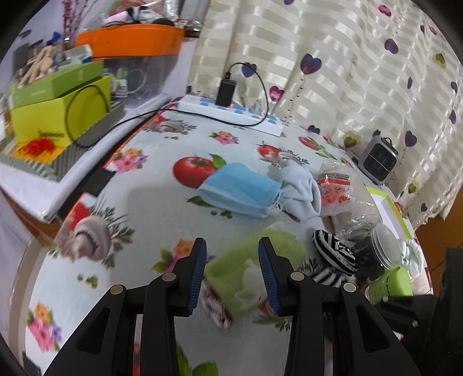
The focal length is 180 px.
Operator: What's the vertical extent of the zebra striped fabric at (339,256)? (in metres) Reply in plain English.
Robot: As it sits, the zebra striped fabric at (339,256) is 0.032 m tall.
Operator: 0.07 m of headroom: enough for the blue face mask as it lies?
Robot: yep
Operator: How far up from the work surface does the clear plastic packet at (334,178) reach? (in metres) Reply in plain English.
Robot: The clear plastic packet at (334,178) rises 0.074 m from the work surface.
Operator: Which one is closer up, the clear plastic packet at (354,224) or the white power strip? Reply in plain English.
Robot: Of the clear plastic packet at (354,224) and the white power strip, the camera is closer to the clear plastic packet.
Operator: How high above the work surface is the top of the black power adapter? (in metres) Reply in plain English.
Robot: Measured up from the work surface, the highest point of the black power adapter is at 0.092 m.
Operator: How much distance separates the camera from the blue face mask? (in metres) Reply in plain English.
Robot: Along the camera's viewing axis, the blue face mask is 0.206 m out.
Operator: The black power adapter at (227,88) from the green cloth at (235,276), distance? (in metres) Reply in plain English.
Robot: The direct distance between the black power adapter at (227,88) and the green cloth at (235,276) works out to 0.383 m.
